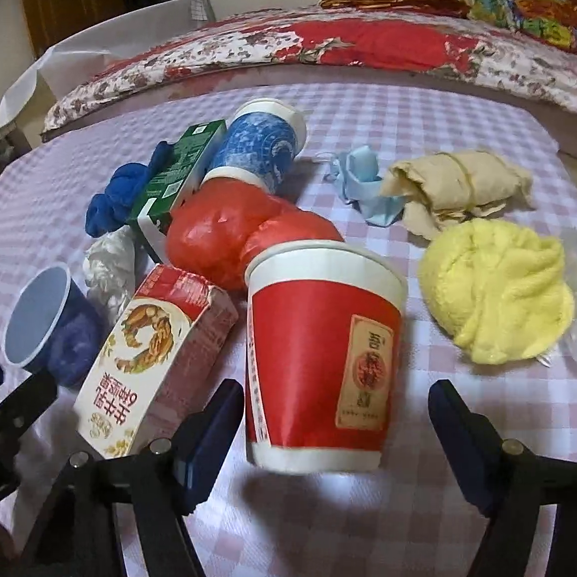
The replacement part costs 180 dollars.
What's the red cup at (324, 352)'s width?
Probably around 5.6 centimetres.

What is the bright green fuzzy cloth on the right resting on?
The fuzzy cloth is yellow, and it's on a checkered cloth.

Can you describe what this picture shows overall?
Assorted items, including paper cups, cartons, a red plastic bundle and crumpled cloths, are spread on a purple and white checkered cloth. Dark gripper fingers reach in from the bottom of the view. Patterned bedding is visible at the back.

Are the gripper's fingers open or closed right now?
They are open.

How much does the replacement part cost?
The replacement part costs 180 dollars.

